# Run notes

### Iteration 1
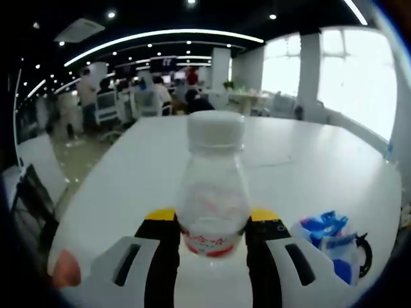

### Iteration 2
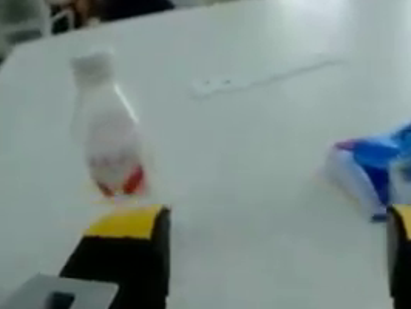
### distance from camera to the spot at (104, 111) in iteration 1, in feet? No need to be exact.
6

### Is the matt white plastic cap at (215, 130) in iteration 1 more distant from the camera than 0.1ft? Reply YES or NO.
YES

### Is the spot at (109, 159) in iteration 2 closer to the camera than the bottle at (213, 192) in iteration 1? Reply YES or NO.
NO

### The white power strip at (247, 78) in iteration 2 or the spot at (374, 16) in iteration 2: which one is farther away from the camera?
spot at (374, 16) in iteration 2

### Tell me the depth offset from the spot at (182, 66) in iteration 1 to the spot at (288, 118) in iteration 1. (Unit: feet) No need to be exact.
-8

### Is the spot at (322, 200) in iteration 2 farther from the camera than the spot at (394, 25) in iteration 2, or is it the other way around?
spot at (394, 25) in iteration 2

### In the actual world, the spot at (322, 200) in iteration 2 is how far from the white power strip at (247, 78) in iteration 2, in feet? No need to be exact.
1

